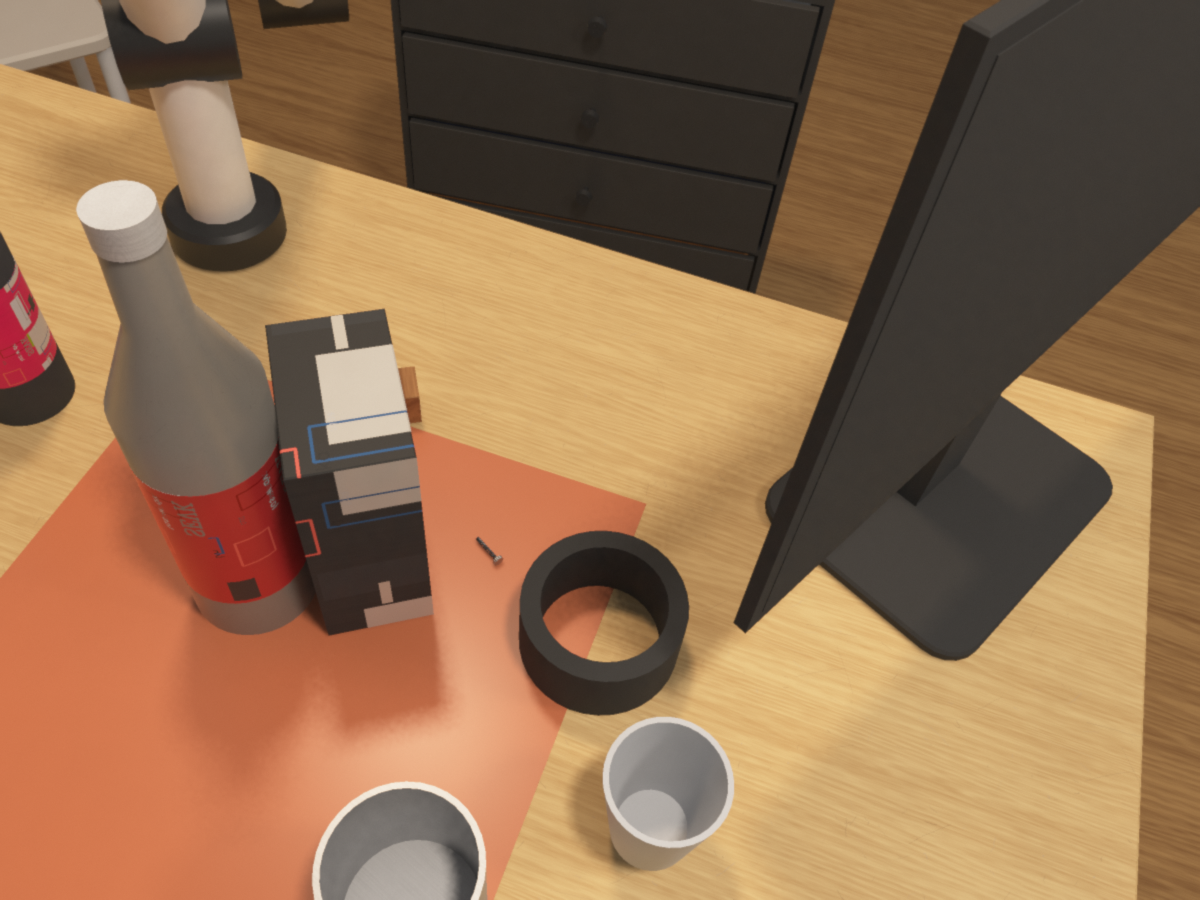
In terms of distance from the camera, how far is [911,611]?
666mm

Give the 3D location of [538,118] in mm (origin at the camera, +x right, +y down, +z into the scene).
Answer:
(-94, -508, 1588)

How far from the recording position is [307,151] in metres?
2.260

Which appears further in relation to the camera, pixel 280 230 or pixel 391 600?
pixel 280 230

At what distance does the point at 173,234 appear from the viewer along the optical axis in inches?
31.22

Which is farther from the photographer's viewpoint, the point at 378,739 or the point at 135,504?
the point at 135,504

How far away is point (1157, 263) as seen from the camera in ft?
7.389

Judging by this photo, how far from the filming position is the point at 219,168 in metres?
0.759

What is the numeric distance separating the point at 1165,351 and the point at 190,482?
2088 millimetres

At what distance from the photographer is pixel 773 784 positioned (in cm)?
60.1

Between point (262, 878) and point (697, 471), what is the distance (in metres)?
0.374

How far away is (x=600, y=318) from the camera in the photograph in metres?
0.815

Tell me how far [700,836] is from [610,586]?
0.198 meters

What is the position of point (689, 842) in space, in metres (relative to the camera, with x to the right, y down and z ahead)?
(0.043, 0.190, 0.501)

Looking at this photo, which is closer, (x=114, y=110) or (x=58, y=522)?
(x=58, y=522)

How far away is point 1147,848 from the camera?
147.8 cm

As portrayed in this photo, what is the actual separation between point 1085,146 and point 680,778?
0.373m
